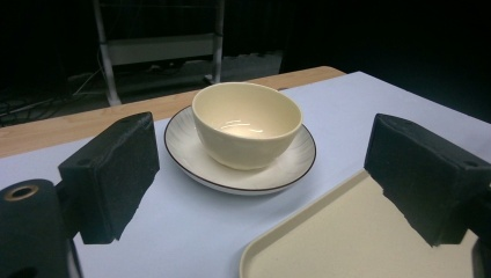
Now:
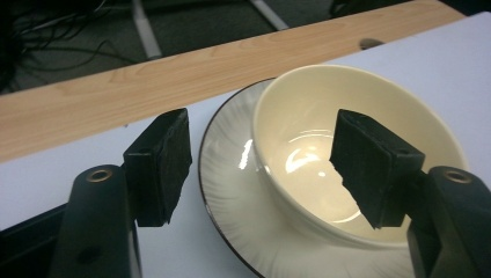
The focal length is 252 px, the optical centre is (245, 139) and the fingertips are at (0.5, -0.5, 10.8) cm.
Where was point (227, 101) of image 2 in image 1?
[181, 110]
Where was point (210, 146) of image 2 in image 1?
[171, 131]
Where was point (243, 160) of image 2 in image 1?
[192, 142]
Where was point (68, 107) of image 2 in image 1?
[72, 128]
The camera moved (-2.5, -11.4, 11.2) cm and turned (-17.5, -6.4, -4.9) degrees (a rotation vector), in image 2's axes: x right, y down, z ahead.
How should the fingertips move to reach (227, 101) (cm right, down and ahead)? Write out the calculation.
Match in image 1: (181, 110)
Lens distortion: small
With the camera's turn undone = (181, 110) rotated by (17.5, 6.4, 4.9) degrees = (212, 23)
Parallax in y = 23 − 101 = -78 px
Pixels from centre = 23 − 139 = -116 px
Depth = (focal length × move down − pixels from centre × move ahead) ÷ parallax = (252 × (-11.4) − (-116) × 11.2) ÷ (-78) = (-2872.8 − (-1299.2)) ÷ (-78) = -1573.6 ÷ (-78) = 20.2 cm
Right of the camera = (x − centre x) × depth ÷ focal length = (227 − 245) × 20.2 ÷ 252 = -1.4 cm
Down from the camera = (y − centre y) × depth ÷ focal length = (101 − 139) × 20.2 ÷ 252 = -3.0 cm
Offset = (right, down, depth) − fingertips = (-1.4, -3.0, 20.2) − (0.5, -0.5, 10.8) = (-1.9, -2.5, 9.4) cm
If I closed now, would that point be between the fingertips? no
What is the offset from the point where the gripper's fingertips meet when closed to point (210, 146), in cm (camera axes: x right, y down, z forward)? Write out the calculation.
Match in image 1: (171, 131)
Lens distortion: small
With the camera's turn undone = (171, 131) rotated by (17.5, 6.4, 4.9) degrees = (202, 46)
Parallax in y = 46 − 146 = -100 px
Pixels from centre = 46 − 139 = -93 px
Depth = (focal length × move down − pixels from centre × move ahead) ÷ parallax = (252 × (-11.4) − (-93) × 11.2) ÷ (-100) = (-2872.8 − (-1041.6)) ÷ (-100) = -1831.2 ÷ (-100) = 18.3 cm
Right of the camera = (x − centre x) × depth ÷ focal length = (210 − 245) × 18.3 ÷ 252 = -2.5 cm
Down from the camera = (y − centre y) × depth ÷ focal length = (146 − 139) × 18.3 ÷ 252 = 0.5 cm
Offset = (right, down, depth) − fingertips = (-2.5, 0.5, 18.3) − (0.5, -0.5, 10.8) = (-3.0, 1.0, 7.5) cm
If I closed now, would that point be between the fingertips? no
